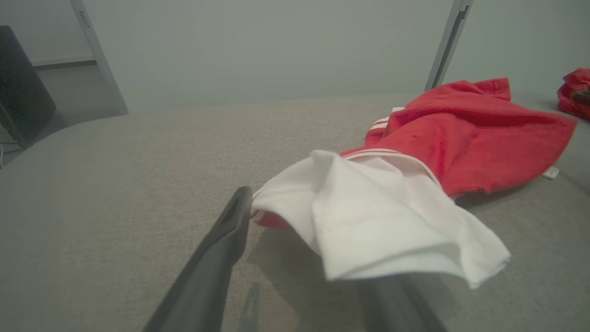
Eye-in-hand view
### At what distance from the camera does point (333, 289) appear?
5.9 in

### At what distance from the camera does point (522, 27) appear?
27.2 in

### At what distance from the camera does point (453, 27) appear?
26.2 in

